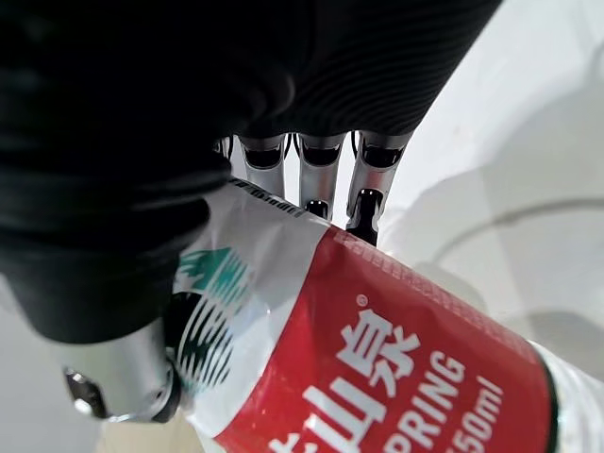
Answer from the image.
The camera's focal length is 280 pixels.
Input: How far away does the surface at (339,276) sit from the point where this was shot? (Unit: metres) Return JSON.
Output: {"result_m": 0.079}
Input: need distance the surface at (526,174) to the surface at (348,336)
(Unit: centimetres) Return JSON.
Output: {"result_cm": 15.0}
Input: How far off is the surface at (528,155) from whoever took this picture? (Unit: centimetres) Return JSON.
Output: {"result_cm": 15.1}
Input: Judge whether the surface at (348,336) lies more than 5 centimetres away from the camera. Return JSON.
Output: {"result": true}
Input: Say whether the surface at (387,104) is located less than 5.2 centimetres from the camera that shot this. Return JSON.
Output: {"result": false}
